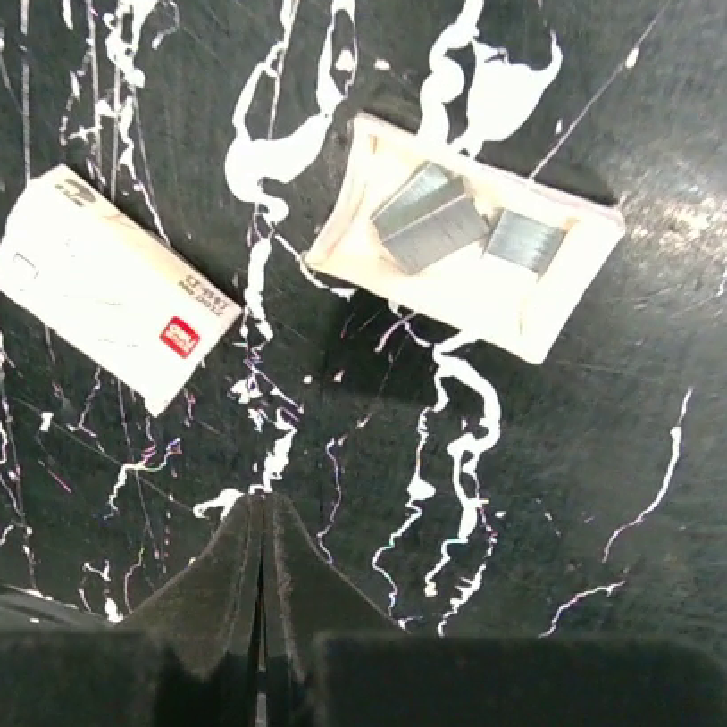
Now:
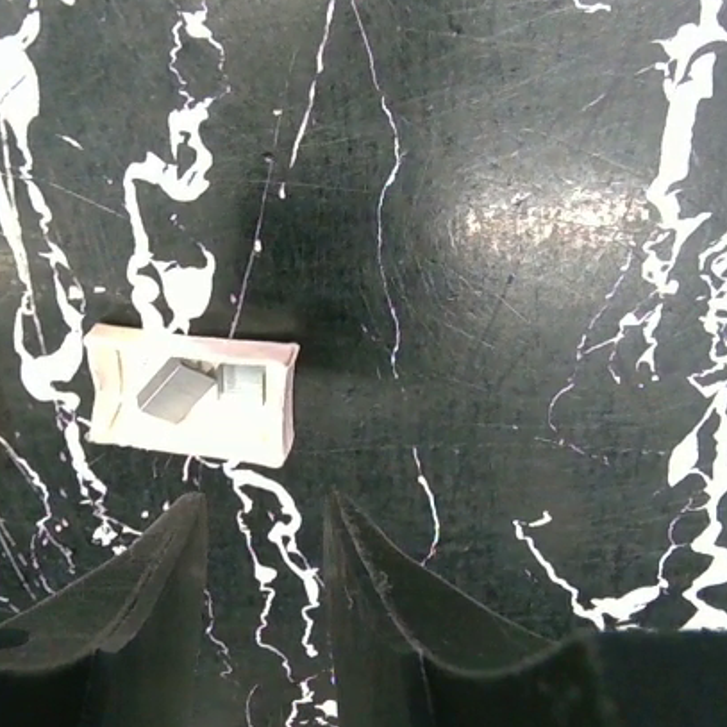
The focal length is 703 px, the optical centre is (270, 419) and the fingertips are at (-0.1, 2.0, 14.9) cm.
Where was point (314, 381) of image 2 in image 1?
[611, 270]
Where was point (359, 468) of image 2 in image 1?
[606, 397]
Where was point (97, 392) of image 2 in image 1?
[335, 203]
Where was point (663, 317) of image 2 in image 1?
out of view
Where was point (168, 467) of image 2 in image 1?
[364, 329]
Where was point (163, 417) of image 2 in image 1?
[402, 260]
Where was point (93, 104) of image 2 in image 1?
out of view
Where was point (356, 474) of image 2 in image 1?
[597, 402]
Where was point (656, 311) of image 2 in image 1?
out of view
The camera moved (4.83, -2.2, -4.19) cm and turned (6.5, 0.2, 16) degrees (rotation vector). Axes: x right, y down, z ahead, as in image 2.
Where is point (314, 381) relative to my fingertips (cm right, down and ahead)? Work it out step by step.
In image 1: (611, 270)
Lens distortion: small
Without the rotation = (611, 270) rotated by (-6.5, -0.2, -16) degrees = (558, 266)
Shift in x = 558 - 314 = 244 px
Pixels from centre = 558 - 270 = 288 px
Depth = (focal length * move right - pixels from centre * move ahead) / shift = (703 * 4.83 - 288 * (-4.19)) / 244 = (3395.49 - (-1206.72)) / 244 = 4602.21 / 244 = 18.9 cm
Right of the camera = (x - centre x) * depth / focal length = (314 - 270) * 18.9 / 703 = 1.2 cm
Down from the camera = (y - centre y) * depth / focal length = (381 - 419) * 18.9 / 703 = -1.0 cm
Offset = (right, down, depth) - fingertips = (1.2, -1.0, 18.9) - (-0.1, 2.0, 14.9) = (1.3, -3.0, 4.0) cm
Between the fingers? no
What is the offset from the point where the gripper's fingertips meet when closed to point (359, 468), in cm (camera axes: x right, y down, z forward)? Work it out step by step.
In image 1: (606, 397)
Lens distortion: small
Without the rotation = (606, 397) rotated by (-6.5, -0.2, -16) degrees = (594, 385)
Shift in x = 594 - 359 = 235 px
Pixels from centre = 594 - 270 = 324 px
Depth = (focal length * move right - pixels from centre * move ahead) / shift = (703 * 4.83 - 324 * (-4.19)) / 235 = (3395.49 - (-1357.56)) / 235 = 4753.05 / 235 = 20.2 cm
Right of the camera = (x - centre x) * depth / focal length = (359 - 270) * 20.2 / 703 = 2.6 cm
Down from the camera = (y - centre y) * depth / focal length = (468 - 419) * 20.2 / 703 = 1.4 cm
Offset = (right, down, depth) - fingertips = (2.6, 1.4, 20.2) - (-0.1, 2.0, 14.9) = (2.7, -0.6, 5.3) cm
Between the fingers? no
